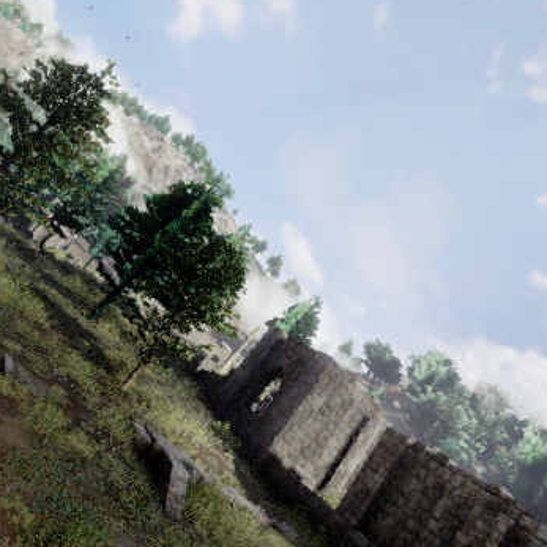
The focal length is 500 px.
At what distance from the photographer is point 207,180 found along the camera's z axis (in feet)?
101

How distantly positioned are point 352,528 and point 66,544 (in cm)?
1543

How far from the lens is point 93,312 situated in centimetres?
2810

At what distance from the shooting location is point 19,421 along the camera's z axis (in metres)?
12.2

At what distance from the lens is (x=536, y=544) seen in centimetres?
1765

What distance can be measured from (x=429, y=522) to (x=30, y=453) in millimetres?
15273

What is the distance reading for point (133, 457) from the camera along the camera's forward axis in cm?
1538

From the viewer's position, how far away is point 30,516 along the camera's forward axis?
9644 mm

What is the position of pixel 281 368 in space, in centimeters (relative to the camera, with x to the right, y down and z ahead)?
(29, 544, 2986)

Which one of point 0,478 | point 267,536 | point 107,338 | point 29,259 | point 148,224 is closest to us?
point 0,478

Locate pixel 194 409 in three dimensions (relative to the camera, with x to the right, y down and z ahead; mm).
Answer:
(-4218, 6970, 26313)

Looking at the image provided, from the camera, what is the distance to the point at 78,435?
540 inches

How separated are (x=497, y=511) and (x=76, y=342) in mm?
17554

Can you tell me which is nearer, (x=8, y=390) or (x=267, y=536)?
(x=8, y=390)

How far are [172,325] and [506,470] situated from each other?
5297 centimetres

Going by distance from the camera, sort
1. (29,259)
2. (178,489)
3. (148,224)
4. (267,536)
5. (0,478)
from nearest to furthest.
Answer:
(0,478), (178,489), (267,536), (148,224), (29,259)

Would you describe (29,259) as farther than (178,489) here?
Yes

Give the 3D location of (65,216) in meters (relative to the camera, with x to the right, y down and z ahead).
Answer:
(-18.93, -5.14, 43.88)

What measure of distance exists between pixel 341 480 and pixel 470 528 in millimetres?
11649

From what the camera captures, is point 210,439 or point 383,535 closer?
point 383,535

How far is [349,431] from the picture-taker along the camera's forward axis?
29862mm

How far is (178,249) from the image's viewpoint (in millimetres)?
29566

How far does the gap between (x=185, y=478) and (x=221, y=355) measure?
43.4 m
